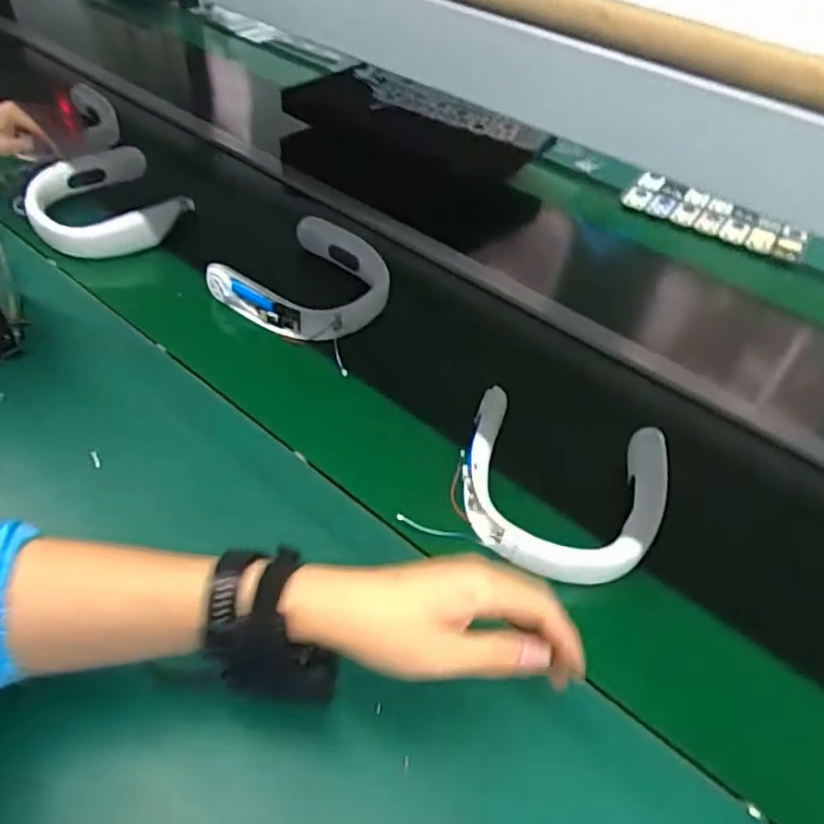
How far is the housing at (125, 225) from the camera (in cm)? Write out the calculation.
Endpoints: (36, 234), (189, 199)
Real size ≈ 22.3 cm
Size in pixels = √((189 - 36)² + (234 - 199)²) = 157 px
Focal length ≈ 640 px
Depth = focal length × real size / size in pixels = 640 × 22.3 / 157 = 90.9 cm
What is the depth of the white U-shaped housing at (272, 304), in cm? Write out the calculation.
Endpoints: (205, 278), (390, 278)
Real size ≈ 24.4 cm
Size in pixels = 390 - 205 = 185 px
Depth = focal length × real size / size in pixels = 640 × 24.4 / 185 = 84.4 cm
